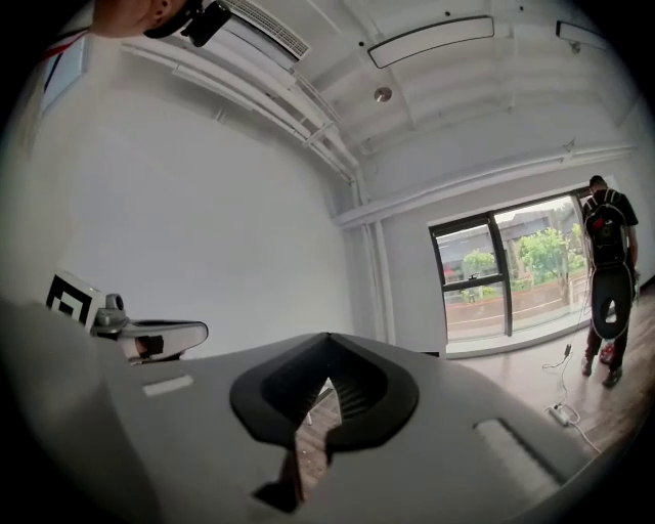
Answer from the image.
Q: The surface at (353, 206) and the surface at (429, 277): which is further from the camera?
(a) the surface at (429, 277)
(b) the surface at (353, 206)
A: (b) the surface at (353, 206)
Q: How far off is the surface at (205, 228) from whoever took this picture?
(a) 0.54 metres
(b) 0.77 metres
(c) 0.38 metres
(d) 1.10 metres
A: (b) 0.77 metres
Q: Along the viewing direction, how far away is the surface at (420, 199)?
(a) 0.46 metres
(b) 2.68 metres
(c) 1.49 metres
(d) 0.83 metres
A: (c) 1.49 metres
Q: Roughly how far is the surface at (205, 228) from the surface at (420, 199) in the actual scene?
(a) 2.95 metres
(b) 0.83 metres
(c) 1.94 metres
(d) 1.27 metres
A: (c) 1.94 metres
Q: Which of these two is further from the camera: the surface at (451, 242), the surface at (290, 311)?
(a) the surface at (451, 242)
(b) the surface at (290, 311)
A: (a) the surface at (451, 242)
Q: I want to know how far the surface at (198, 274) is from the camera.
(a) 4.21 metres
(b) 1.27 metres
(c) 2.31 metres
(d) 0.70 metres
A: (d) 0.70 metres
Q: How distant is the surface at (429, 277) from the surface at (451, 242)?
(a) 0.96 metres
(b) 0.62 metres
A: (b) 0.62 metres
